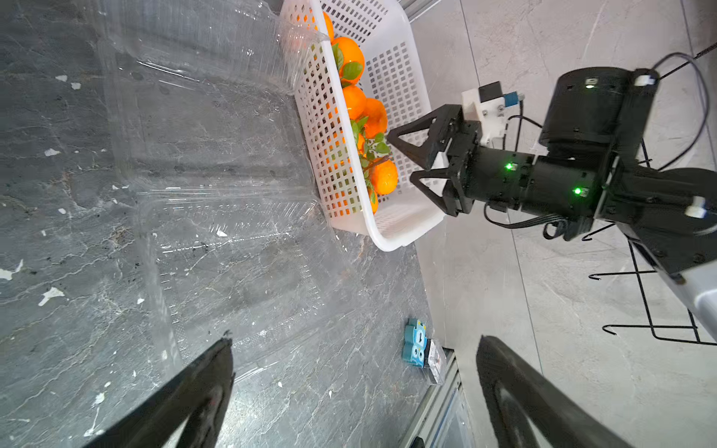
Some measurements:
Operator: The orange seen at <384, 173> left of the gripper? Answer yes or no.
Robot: No
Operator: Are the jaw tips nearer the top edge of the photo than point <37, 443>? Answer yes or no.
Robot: Yes
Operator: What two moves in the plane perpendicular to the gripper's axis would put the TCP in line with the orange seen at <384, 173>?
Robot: 2 inches right, then 1 inch down
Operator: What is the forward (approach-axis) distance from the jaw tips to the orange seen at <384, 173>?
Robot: Roughly 11 inches
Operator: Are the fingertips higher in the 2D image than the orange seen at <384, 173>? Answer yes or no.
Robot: No
